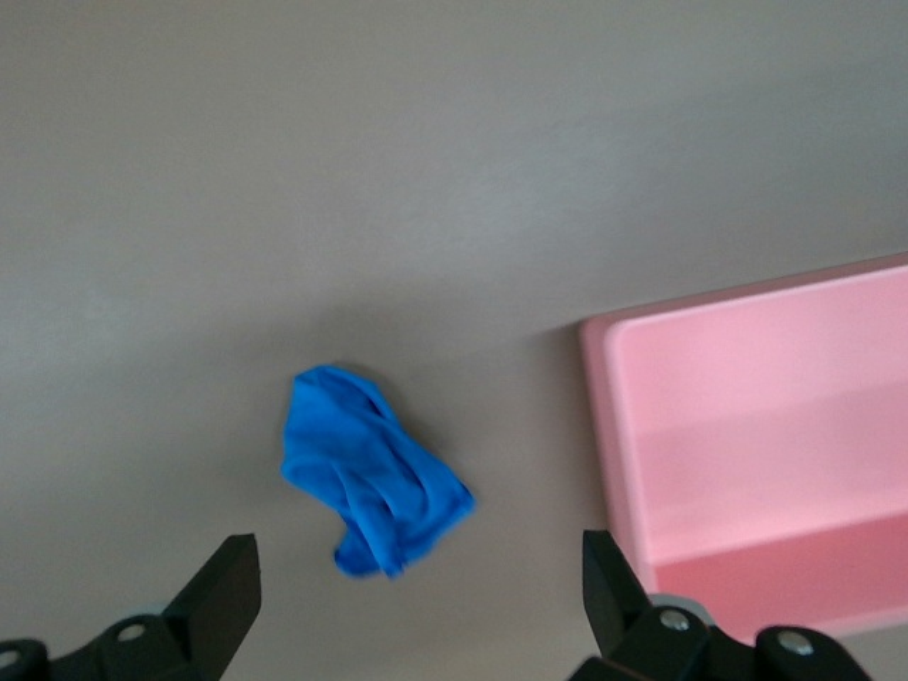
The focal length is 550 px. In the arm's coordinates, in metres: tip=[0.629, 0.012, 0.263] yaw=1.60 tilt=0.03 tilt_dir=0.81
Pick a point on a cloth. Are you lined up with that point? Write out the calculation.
Cloth: pixel (351, 454)
Spot straight below the gripper: (433, 373)
Offset right in the image: about -0.064 m
Offset up in the image: about -0.057 m
Image right, in the arm's axes = (cos(yaw), sin(yaw)) = (cos(1.60), sin(1.60)) = (-0.029, 1.000)
Image up, in the arm's axes = (-sin(yaw), cos(yaw)) = (-1.000, -0.029)
Move = offset right * image right + offset up * image up = -0.064 * (-0.029, 1.000) + (-0.057) * (-1.000, -0.029) = (0.059, -0.062) m
Goal = tip + move = (0.629, 0.012) + (0.059, -0.062) = (0.688, -0.050) m
Distance to move = sqrt(0.059^2 + (-0.062)^2) = 0.086 m
Lined up (within 0.02 m)? 0.086 >= 0.02, so no
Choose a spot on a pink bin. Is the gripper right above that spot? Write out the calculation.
Pink bin: pixel (752, 403)
Spot straight below the gripper: (433, 373)
Offset right in the image: about 0.254 m
Offset up in the image: about -0.030 m
Image right, in the arm's axes = (cos(yaw), sin(yaw)) = (cos(1.60), sin(1.60)) = (-0.029, 1.000)
Image up, in the arm's axes = (-sin(yaw), cos(yaw)) = (-1.000, -0.029)
Move = offset right * image right + offset up * image up = 0.254 * (-0.029, 1.000) + (-0.030) * (-1.000, -0.029) = (0.023, 0.255) m
Goal = tip + move = (0.629, 0.012) + (0.023, 0.255) = (0.652, 0.267) m
Distance to move = sqrt(0.023^2 + 0.255^2) = 0.256 m
Lined up (within 0.02 m)? 0.256 >= 0.02, so no
